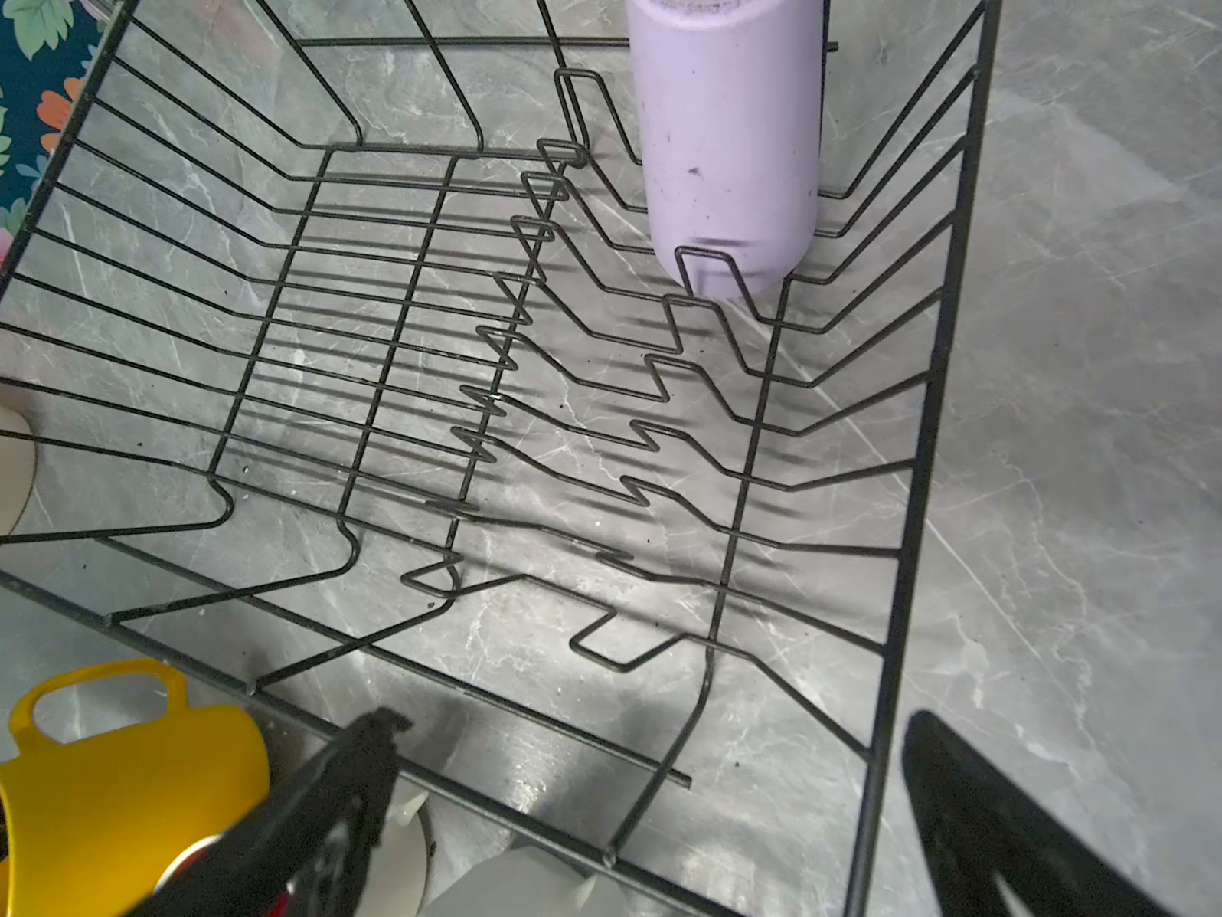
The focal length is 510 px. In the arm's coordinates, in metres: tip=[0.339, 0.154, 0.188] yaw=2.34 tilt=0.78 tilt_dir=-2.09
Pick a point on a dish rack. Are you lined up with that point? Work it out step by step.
Dish rack: pixel (375, 391)
Where the gripper would land if it went straight down: (723, 652)
Error right in the picture ≈ -0.217 m
Error up in the picture ≈ 0.143 m
Picture right, in the arm's axes = (cos(yaw), sin(yaw)) = (cos(2.34), sin(2.34)) = (-0.696, 0.718)
Picture up, in the arm's axes = (-sin(yaw), cos(yaw)) = (-0.718, -0.696)
Move = error right × picture right + error up × picture up = -0.217 × (-0.696, 0.718) + 0.143 × (-0.718, -0.696) = (0.048, -0.255) m
Target = tip + move = (0.339, 0.154) + (0.048, -0.255) = (0.387, -0.101) m
Distance to move = √(0.048² + (-0.255)²) = 0.259 m
Lined up (within 0.02 m)? 0.259 ≥ 0.02, so no
